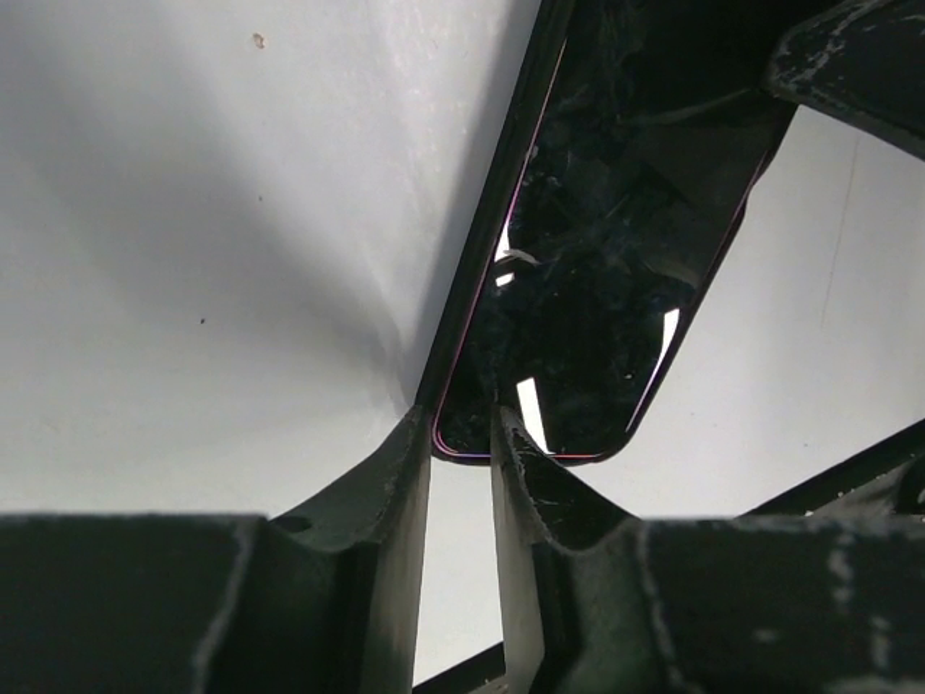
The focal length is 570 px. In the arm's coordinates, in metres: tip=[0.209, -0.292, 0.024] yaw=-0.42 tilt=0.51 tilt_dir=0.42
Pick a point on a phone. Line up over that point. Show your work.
Phone: at (607, 260)
Going straight down, the gripper lands at: (448, 400)
Error right in the picture ≈ 0.044 m
Error up in the picture ≈ 0.036 m
Picture right, in the arm's axes = (cos(yaw), sin(yaw)) = (cos(-0.42), sin(-0.42)) = (0.913, -0.408)
Picture up, in the arm's axes = (-sin(yaw), cos(yaw)) = (0.408, 0.913)
Move = error right × picture right + error up × picture up = 0.044 × (0.913, -0.408) + 0.036 × (0.408, 0.913) = (0.055, 0.015) m
New position = tip + move = (0.209, -0.292) + (0.055, 0.015) = (0.264, -0.277) m
Length of the move = √(0.055² + 0.015²) = 0.057 m
Lined up already (within 0.02 m)? 0.057 ≥ 0.02, so no
